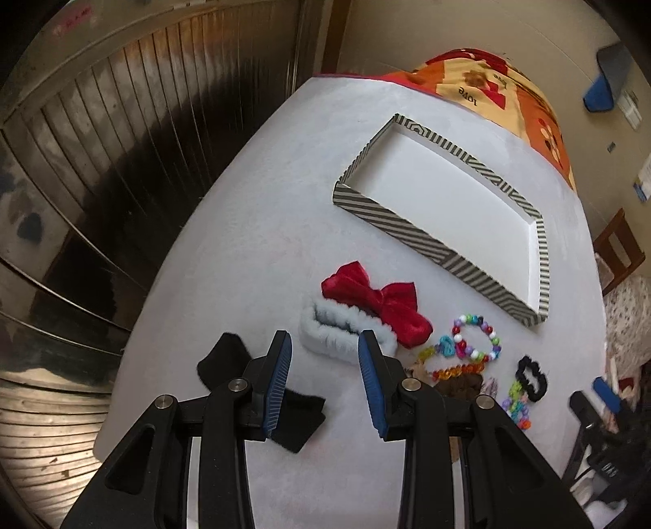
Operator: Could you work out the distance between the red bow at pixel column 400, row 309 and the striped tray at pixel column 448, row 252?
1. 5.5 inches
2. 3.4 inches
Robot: 2.
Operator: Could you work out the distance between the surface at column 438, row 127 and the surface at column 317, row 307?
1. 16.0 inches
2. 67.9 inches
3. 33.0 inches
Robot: 1.
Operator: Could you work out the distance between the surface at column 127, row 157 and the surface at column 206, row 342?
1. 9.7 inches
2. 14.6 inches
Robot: 1.
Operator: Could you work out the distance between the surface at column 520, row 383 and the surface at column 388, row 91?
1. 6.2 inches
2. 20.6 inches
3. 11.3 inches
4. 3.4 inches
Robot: 2.
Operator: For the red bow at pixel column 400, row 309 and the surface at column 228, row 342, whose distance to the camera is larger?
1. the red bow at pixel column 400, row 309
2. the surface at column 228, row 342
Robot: 1.
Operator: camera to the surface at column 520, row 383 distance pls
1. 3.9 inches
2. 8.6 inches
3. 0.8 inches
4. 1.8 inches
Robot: 2.
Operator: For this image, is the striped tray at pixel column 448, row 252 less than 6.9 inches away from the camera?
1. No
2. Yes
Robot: 1.
